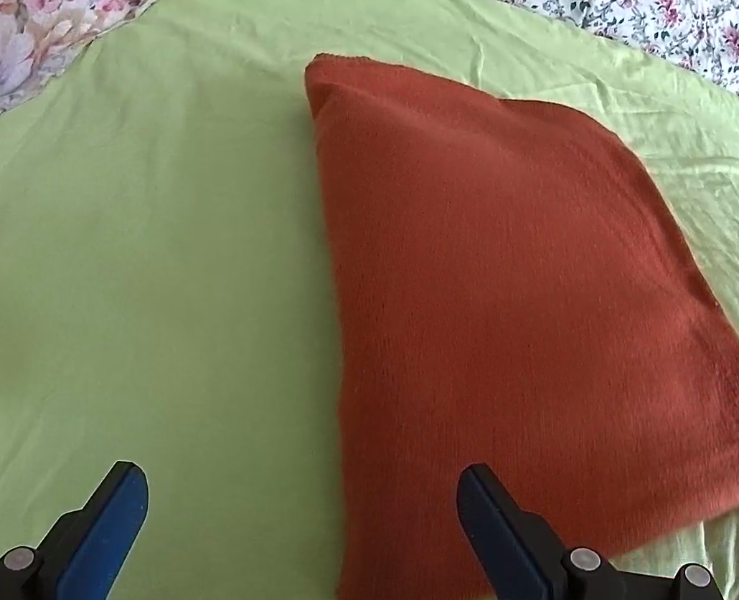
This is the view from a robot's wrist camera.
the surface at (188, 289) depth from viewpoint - 20cm
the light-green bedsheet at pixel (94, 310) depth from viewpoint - 19cm
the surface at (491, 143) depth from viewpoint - 24cm
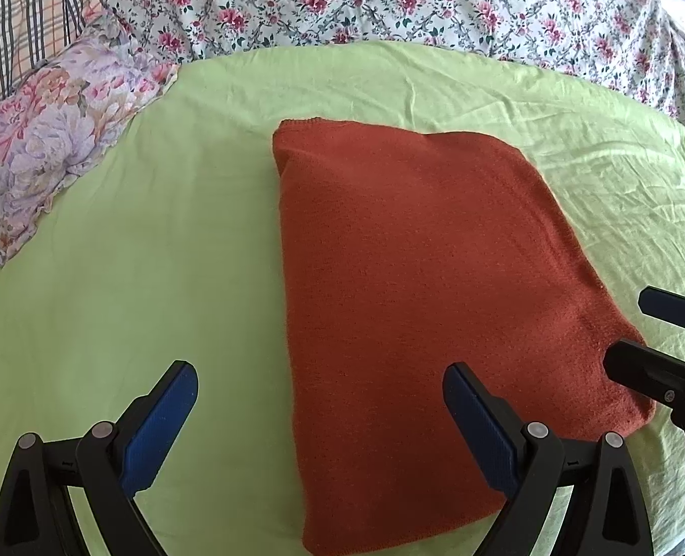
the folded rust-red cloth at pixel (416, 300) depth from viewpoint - 16cm
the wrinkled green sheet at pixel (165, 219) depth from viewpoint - 26cm
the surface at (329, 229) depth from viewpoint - 19cm
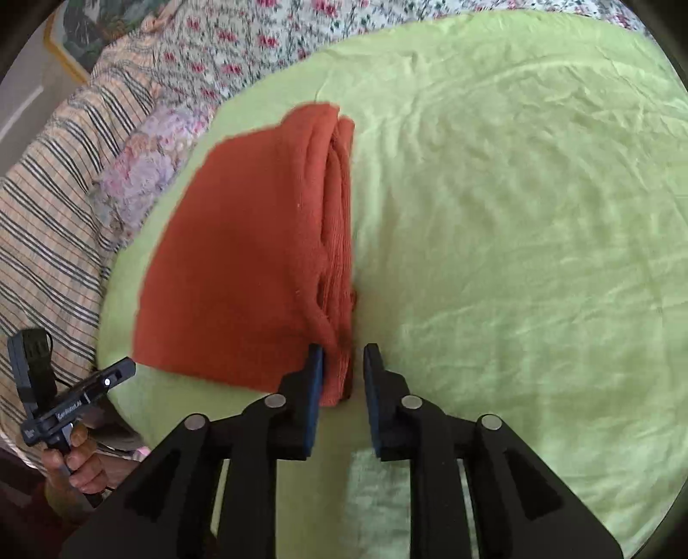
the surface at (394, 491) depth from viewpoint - 8cm
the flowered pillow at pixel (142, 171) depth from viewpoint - 50cm
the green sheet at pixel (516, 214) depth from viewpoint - 11cm
